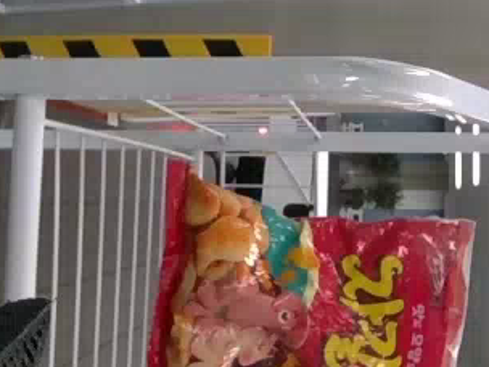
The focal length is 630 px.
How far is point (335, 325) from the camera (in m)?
0.421
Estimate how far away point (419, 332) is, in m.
0.418
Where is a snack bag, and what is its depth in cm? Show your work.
Pixel: (377, 353)
Edges: (309, 334), (457, 350)
Span in the image = √((457 - 309)² + (350 - 334)²) = 149 px
True span ≈ 9.9 cm
Distance = focal length × true span / span in the image = 630 × 9.9 / 149 = 41.9 cm
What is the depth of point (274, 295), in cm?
41.1
